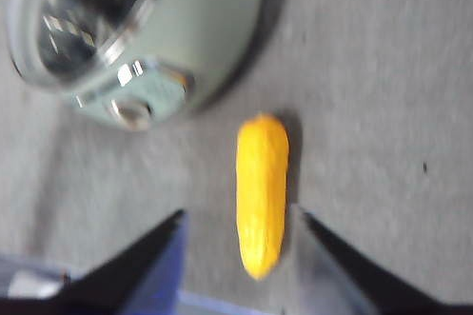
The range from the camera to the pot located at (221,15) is 373 mm.
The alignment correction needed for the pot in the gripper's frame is 21 mm to the left and 36 mm up.
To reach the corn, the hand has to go right.
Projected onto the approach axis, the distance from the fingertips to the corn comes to 198 mm.
